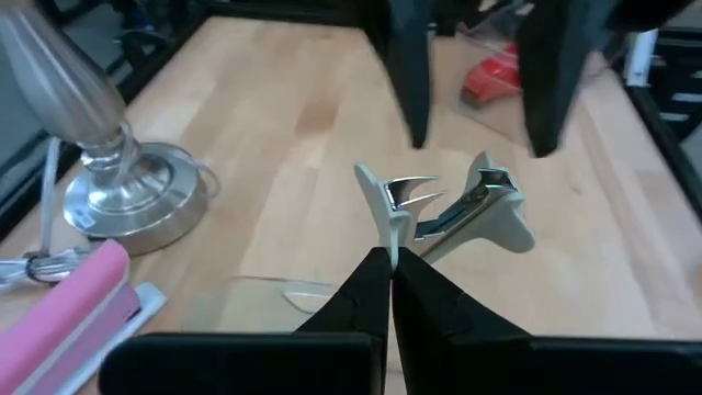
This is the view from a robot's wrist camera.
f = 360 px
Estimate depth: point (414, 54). About 14.2 cm from the camera.
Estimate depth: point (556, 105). About 13.8 cm from the camera.
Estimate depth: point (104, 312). About 25.7 cm from the camera.
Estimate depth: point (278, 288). About 32.4 cm from the camera.
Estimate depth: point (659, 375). About 3.5 cm from the camera.
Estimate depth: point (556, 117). About 13.8 cm from the camera.
